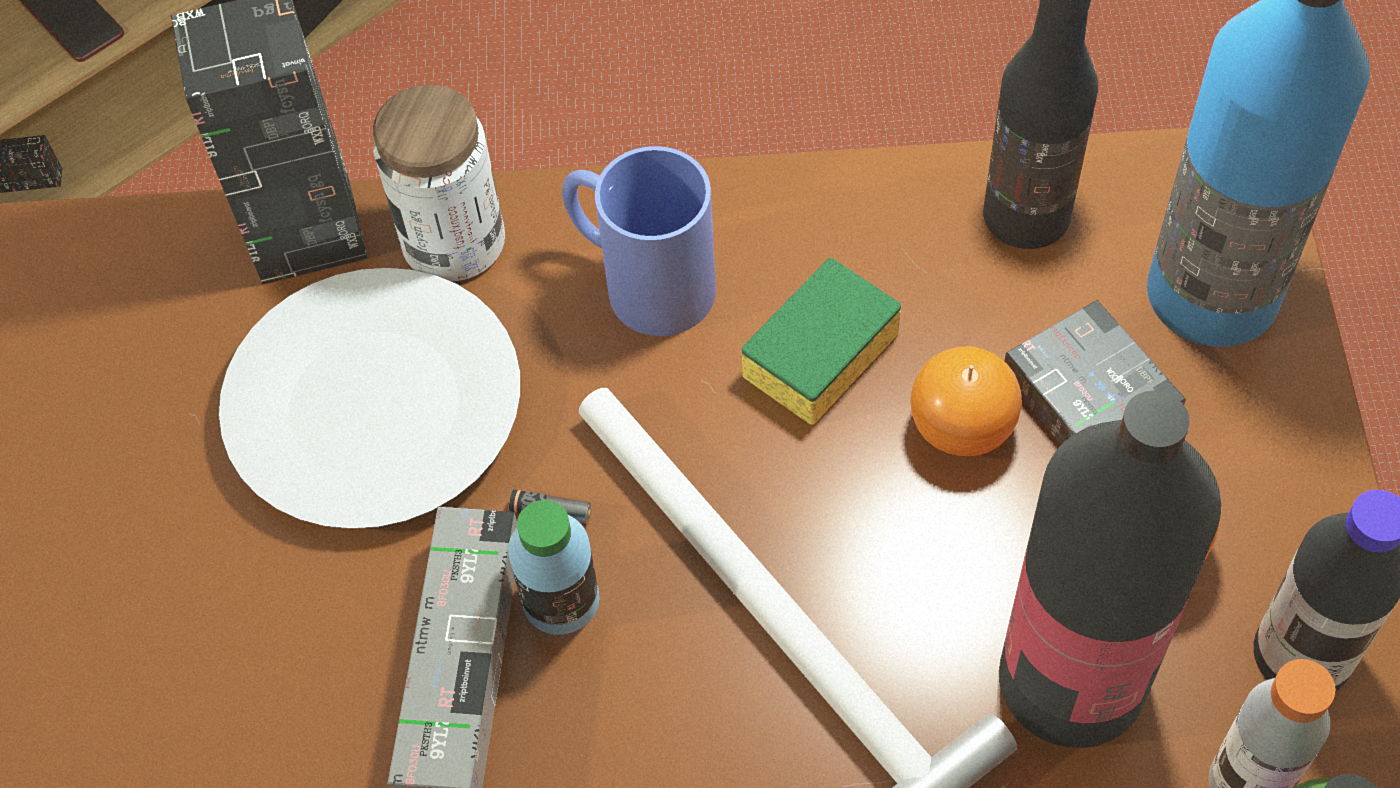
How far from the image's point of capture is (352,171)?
8.422 ft

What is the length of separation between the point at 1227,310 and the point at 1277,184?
0.133 metres

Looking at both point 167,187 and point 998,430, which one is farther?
point 167,187

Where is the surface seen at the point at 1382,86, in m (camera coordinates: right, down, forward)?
(0.893, -0.402, 2.573)

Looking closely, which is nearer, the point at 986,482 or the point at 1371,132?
the point at 986,482

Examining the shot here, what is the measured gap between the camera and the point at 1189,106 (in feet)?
8.427

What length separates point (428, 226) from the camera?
1.276 meters

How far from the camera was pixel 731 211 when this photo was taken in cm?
135.8

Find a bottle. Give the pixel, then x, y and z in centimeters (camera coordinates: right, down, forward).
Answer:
[1107, 573], at (19.8, 8.7, 95.5)

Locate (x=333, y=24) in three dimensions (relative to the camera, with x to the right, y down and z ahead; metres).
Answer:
(-0.501, -0.505, 2.687)

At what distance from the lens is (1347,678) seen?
3.788ft

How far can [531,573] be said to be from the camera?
1138mm

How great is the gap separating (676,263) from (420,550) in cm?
24.2

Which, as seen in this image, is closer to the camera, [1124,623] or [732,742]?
[1124,623]

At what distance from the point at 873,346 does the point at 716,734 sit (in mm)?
276

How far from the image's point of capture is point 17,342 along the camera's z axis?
1.326 m

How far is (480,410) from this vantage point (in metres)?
1.272

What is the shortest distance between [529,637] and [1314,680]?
0.461 m
